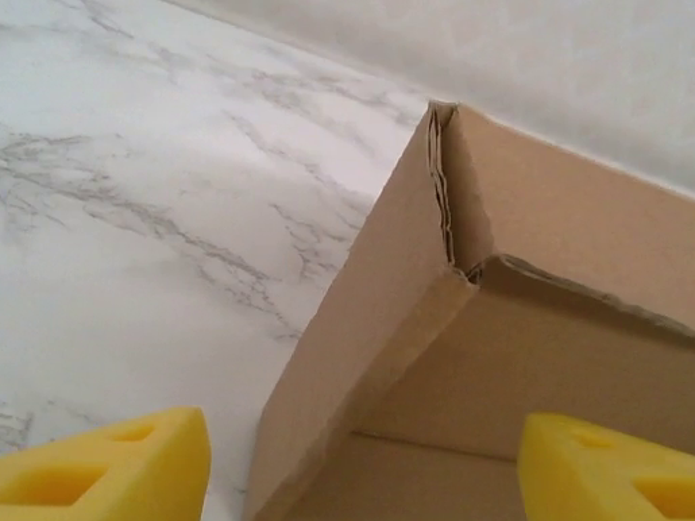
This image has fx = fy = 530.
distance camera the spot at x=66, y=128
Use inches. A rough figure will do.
roughly 12 inches
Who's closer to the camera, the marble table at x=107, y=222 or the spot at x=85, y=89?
the marble table at x=107, y=222
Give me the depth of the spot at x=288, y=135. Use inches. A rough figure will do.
roughly 14 inches
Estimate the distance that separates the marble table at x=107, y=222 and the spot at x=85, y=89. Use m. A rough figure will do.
roughly 0.10 metres
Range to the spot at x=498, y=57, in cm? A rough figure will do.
roughly 46 centimetres
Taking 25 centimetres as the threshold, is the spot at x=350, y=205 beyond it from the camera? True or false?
true
